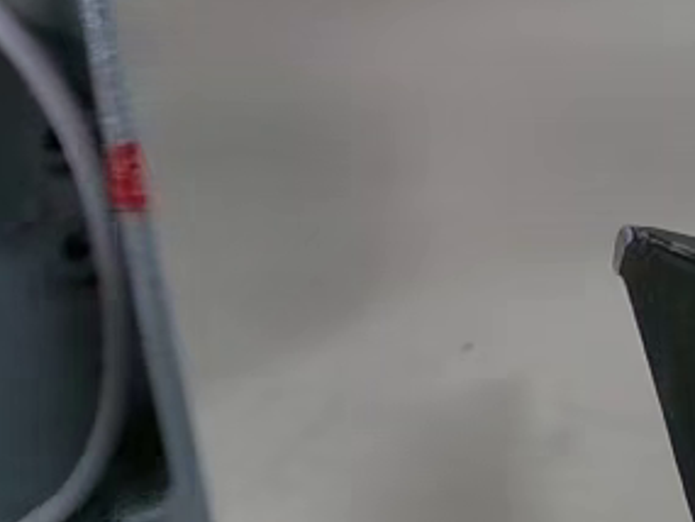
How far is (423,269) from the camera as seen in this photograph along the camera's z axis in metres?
0.128

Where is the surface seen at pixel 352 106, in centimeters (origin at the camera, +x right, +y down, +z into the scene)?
(0.0, -2.1, 12.9)

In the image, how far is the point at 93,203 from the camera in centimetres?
9.4

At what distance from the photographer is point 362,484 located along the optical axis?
0.402 ft

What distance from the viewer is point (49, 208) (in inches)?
4.39

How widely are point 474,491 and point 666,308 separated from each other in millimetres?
39

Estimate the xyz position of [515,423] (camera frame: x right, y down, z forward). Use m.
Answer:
(0.021, 0.020, 0.128)

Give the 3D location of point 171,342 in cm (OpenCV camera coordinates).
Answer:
(-1.6, 0.7, 8.5)

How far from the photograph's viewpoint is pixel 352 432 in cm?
12.3

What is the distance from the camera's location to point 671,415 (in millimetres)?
98

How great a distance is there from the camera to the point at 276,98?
0.127 m

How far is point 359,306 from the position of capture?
126 millimetres

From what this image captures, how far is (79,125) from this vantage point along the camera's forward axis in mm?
94
